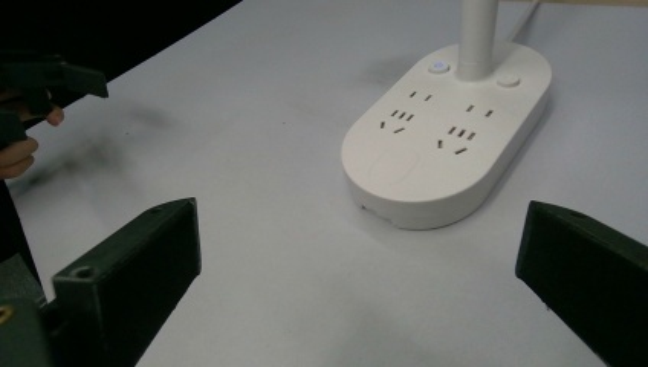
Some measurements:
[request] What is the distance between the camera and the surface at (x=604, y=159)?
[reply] ~20.4 cm.
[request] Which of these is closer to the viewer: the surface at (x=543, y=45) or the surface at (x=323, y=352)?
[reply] The surface at (x=323, y=352).
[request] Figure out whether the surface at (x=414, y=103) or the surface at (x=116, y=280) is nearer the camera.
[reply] The surface at (x=116, y=280).
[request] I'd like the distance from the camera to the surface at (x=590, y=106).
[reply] ~23.4 cm.
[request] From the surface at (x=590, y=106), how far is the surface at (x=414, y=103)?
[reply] ~12.4 cm.
